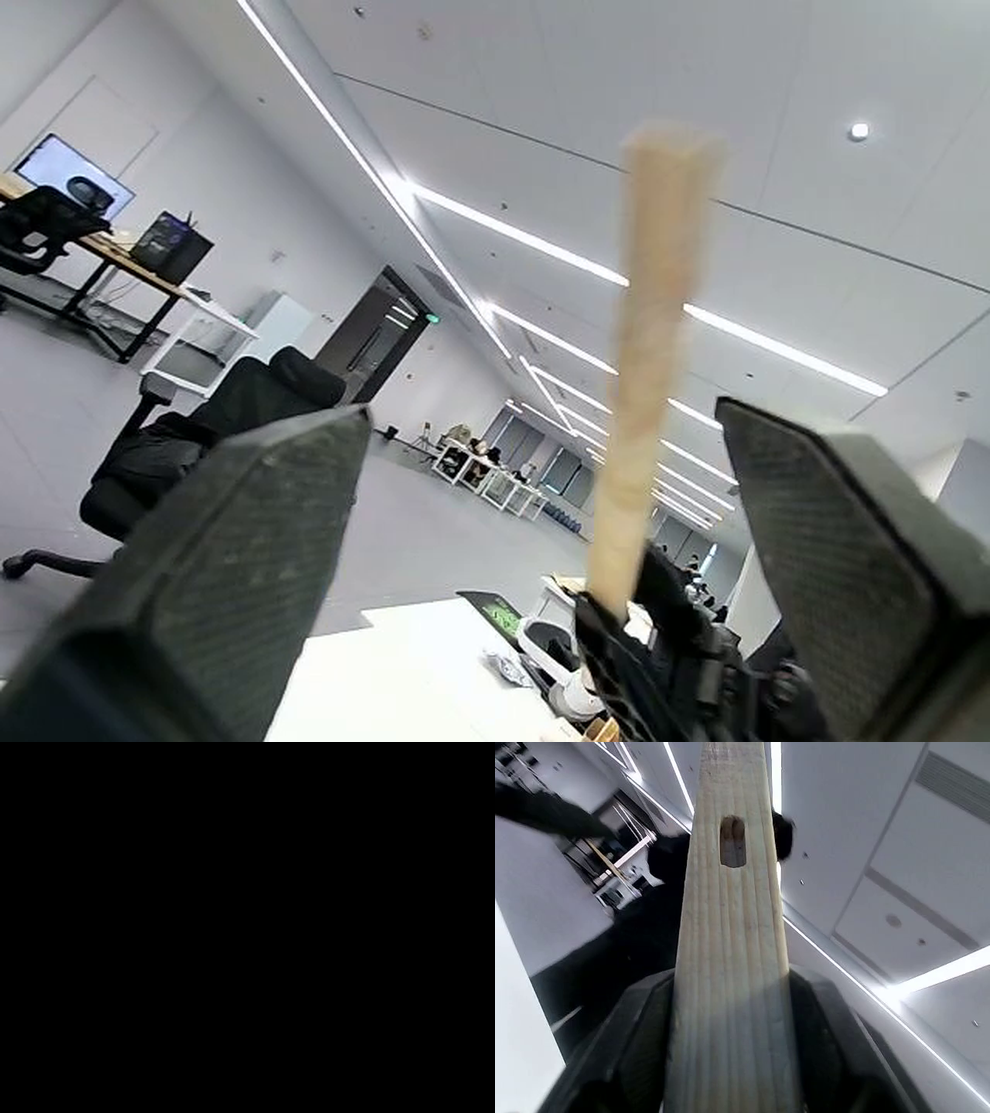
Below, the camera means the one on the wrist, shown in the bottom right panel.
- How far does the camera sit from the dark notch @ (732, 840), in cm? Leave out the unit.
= 11.2
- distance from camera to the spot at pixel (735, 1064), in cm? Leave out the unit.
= 6.9
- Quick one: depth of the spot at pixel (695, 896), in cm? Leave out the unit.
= 9.3
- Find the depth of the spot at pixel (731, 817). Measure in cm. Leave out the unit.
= 11.0
